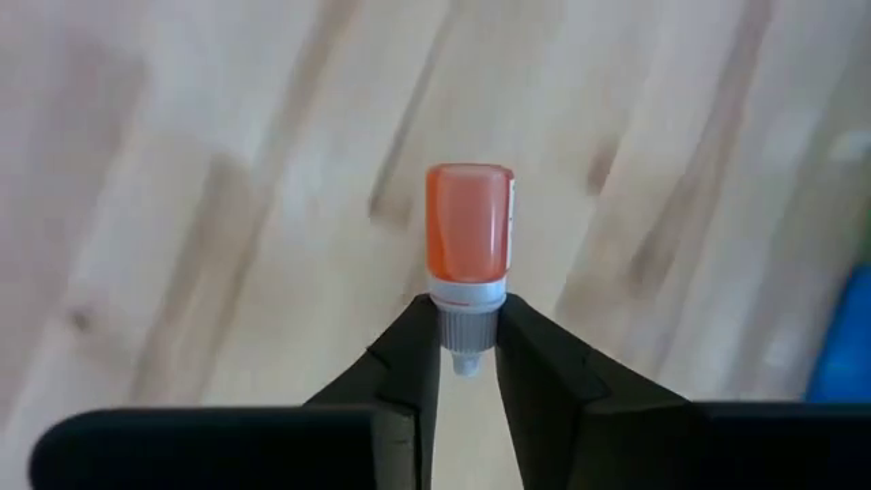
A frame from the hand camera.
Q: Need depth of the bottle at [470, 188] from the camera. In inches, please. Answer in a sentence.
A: The camera is 4 inches from the bottle at [470, 188].
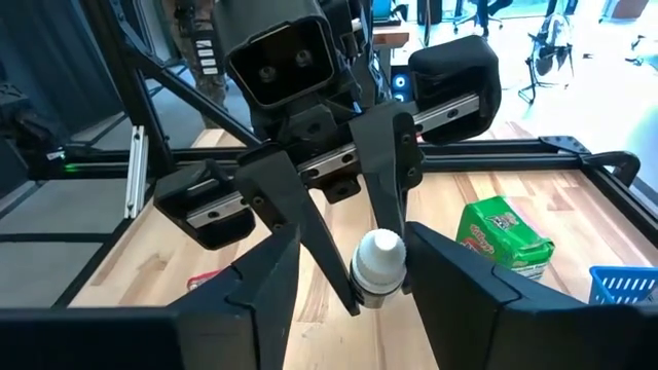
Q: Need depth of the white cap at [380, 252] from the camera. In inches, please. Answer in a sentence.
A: The camera is 4 inches from the white cap at [380, 252].
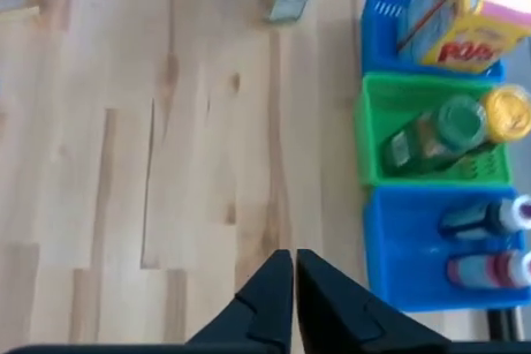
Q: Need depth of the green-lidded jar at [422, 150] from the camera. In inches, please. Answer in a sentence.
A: The camera is 13 inches from the green-lidded jar at [422, 150].
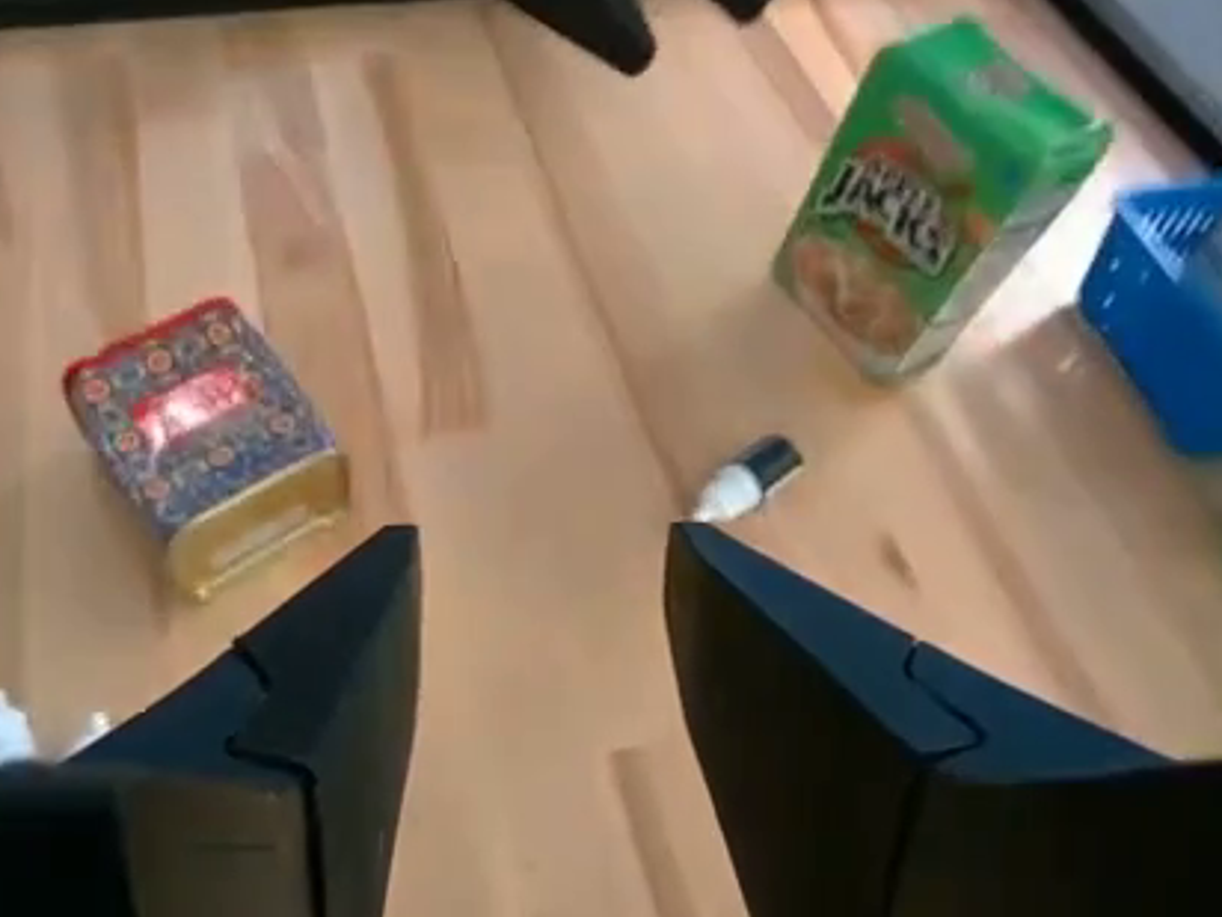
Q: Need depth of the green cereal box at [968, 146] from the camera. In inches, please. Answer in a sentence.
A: The camera is 13 inches from the green cereal box at [968, 146].
